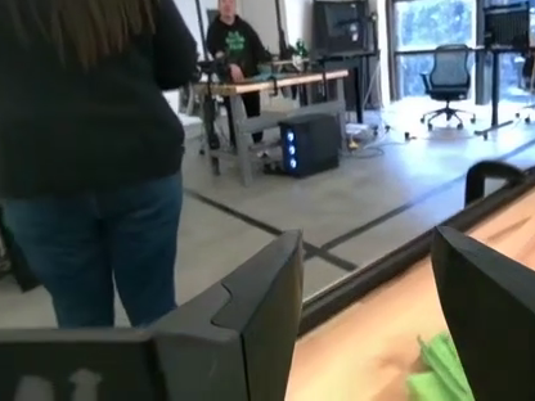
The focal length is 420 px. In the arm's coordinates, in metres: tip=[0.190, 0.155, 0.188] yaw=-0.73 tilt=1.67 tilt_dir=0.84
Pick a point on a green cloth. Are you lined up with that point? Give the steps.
Green cloth: at (441, 363)
Where the gripper would land if lowered straight down: below the picture
Error right in the picture ≈ 0.067 m
Error up in the picture ≈ 0.173 m
Picture right, in the arm's axes = (cos(yaw), sin(yaw)) = (cos(-0.73), sin(-0.73)) = (0.745, -0.667)
Picture up, in the arm's axes = (-sin(yaw), cos(yaw)) = (0.667, 0.745)
Move = error right × picture right + error up × picture up = 0.067 × (0.745, -0.667) + 0.173 × (0.667, 0.745) = (0.165, 0.084) m
Target = tip + move = (0.190, 0.155) + (0.165, 0.084) = (0.355, 0.239) m
Length of the move = √(0.165² + 0.084²) = 0.185 m
Lined up (within 0.02 m)? 0.185 ≥ 0.02, so no
